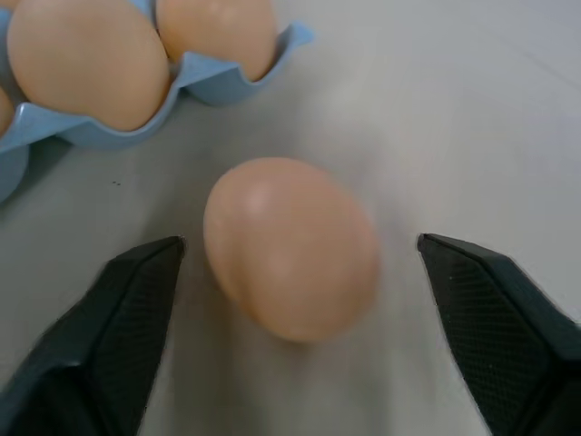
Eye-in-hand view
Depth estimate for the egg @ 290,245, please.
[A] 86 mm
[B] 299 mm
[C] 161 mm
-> A
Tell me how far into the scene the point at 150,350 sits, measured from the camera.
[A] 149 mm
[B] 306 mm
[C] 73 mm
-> C
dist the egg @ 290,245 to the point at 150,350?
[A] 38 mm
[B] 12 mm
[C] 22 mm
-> A
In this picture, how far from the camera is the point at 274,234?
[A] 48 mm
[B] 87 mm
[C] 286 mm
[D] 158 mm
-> B
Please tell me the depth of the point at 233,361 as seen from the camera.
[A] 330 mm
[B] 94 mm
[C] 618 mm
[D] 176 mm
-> B
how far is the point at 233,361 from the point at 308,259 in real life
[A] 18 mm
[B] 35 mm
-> B
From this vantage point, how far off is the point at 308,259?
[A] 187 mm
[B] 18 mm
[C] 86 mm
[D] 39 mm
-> C
